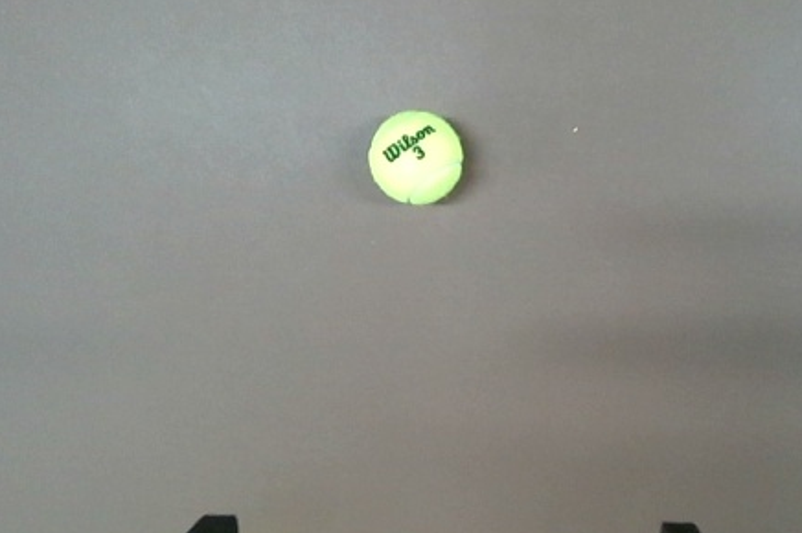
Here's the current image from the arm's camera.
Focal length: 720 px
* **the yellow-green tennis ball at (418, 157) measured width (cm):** 6.7
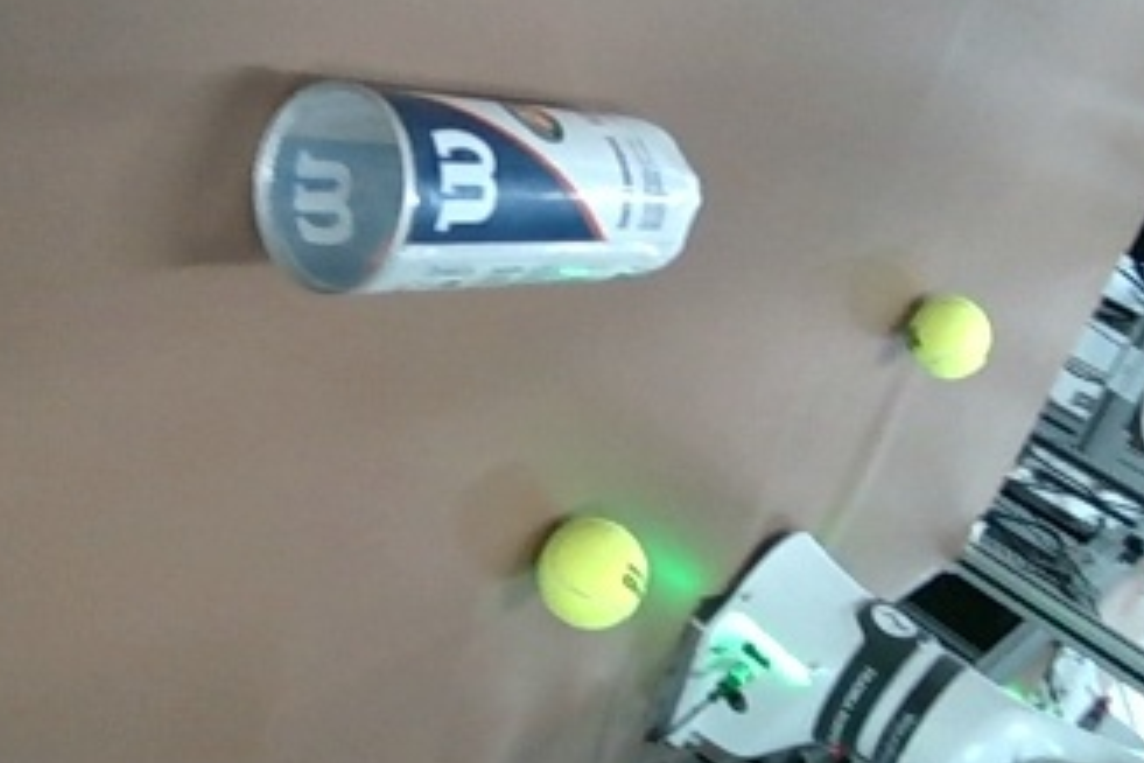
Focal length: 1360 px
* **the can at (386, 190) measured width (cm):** 7.2
